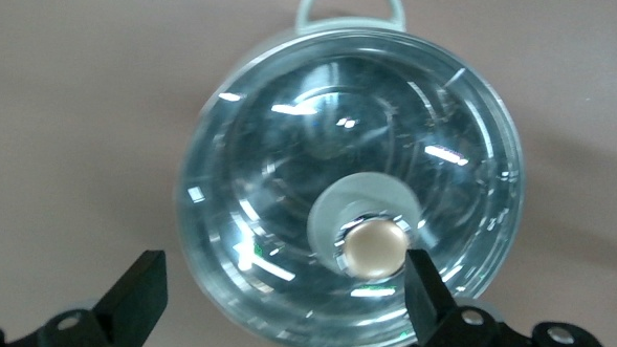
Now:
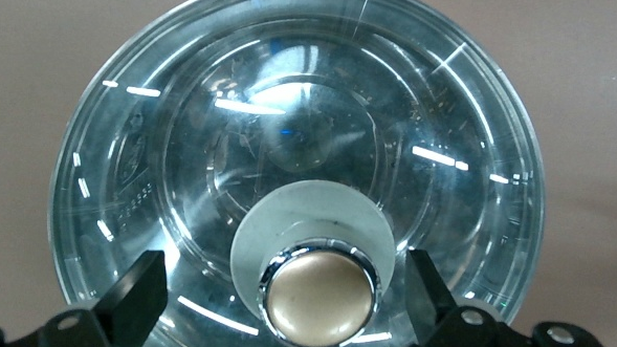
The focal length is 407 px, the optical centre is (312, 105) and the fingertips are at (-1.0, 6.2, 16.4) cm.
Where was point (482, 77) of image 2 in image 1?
[480, 96]
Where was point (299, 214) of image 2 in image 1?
[359, 195]
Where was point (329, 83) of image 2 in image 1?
[361, 93]
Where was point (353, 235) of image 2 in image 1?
[396, 210]
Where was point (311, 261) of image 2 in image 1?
[371, 226]
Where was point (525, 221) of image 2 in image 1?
[508, 209]
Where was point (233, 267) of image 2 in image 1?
[314, 231]
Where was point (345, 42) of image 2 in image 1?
[378, 64]
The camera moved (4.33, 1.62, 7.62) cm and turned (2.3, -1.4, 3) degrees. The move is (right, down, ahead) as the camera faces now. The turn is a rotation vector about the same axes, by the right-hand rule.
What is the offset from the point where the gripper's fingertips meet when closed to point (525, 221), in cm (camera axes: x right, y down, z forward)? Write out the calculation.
Match in image 1: (508, 209)
Lens distortion: small
Without the rotation = (508, 209) rotated by (-2.3, 1.4, -3) degrees = (528, 217)
Disparity in y = 217 - 221 = -4 px, too small to triangulate
Depth ~ 19.5 cm
Right of the camera = (x - centre x) * depth / focal length = (525 - 312) * 19.5 / 407 = 10.2 cm
Down from the camera = (y - centre y) * depth / focal length = (221 - 105) * 19.5 / 407 = 5.6 cm
Offset = (right, down, depth) - fingertips = (10.2, 5.6, 19.5) - (-1.0, 6.2, 16.4) = (11.2, -0.6, 3.1) cm
Would closing now pinch that exact spot? no
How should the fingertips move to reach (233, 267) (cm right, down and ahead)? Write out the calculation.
Match in image 1: (314, 231)
Lens distortion: small
Without the rotation = (314, 231) rotated by (-2.3, 1.4, -3) degrees = (331, 249)
Disparity in x = 331 - 233 = 98 px
Pixels from centre = 331 - 312 = 19 px
Depth = (focal length * move right - pixels from centre * move ahead) / disparity = (407 * 4.33 - 19 * 7.62) / 98 = (1762.31 - 144.78) / 98 = 1617.53 / 98 = 16.5 cm
Right of the camera = (x - centre x) * depth / focal length = (233 - 312) * 16.5 / 407 = -3.2 cm
Down from the camera = (y - centre y) * depth / focal length = (267 - 105) * 16.5 / 407 = 6.6 cm
Offset = (right, down, depth) - fingertips = (-3.2, 6.6, 16.5) - (-1.0, 6.2, 16.4) = (-2.2, 0.4, 0.1) cm
Would closing now pinch that exact spot? maybe
